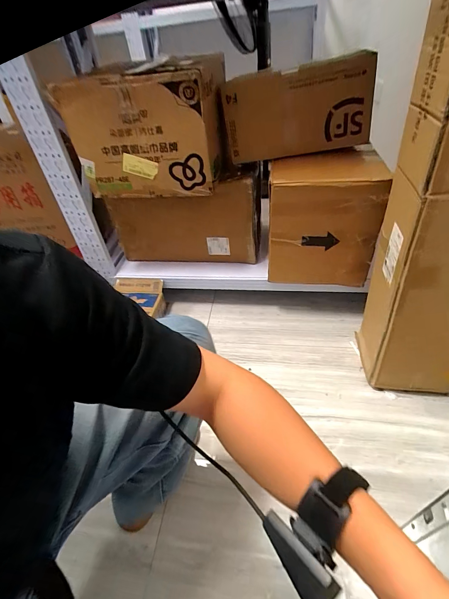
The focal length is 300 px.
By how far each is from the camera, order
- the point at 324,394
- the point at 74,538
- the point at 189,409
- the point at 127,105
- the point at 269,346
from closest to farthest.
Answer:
the point at 189,409, the point at 74,538, the point at 127,105, the point at 324,394, the point at 269,346

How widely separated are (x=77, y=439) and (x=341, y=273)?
2.655 feet

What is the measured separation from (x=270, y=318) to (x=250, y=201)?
0.407 meters

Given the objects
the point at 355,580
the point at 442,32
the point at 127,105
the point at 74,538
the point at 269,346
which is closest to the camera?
the point at 442,32

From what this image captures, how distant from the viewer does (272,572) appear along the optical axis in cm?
57.2

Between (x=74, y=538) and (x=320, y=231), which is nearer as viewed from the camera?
(x=74, y=538)

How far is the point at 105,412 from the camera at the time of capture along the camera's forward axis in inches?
16.26

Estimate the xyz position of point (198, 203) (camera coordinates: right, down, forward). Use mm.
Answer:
(-86, -323, 1005)

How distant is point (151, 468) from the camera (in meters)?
0.564

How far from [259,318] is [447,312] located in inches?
22.08

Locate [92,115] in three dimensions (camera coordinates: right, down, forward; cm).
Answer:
(-34.1, -47.6, 77.3)

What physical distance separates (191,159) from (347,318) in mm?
722

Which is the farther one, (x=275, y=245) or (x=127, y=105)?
(x=275, y=245)

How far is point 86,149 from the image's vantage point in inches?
32.57

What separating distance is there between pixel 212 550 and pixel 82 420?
17.28 inches

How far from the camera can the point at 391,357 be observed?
2.526 feet

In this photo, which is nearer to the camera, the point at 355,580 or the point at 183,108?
the point at 355,580

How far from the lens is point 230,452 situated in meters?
0.307

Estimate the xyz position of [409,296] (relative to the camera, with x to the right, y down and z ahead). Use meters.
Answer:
(0.399, -0.006, 0.645)

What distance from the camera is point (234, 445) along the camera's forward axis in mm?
301

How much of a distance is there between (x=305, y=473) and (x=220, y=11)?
7.113 feet

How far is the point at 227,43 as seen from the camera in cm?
169.9

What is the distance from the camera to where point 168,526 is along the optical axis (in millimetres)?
644
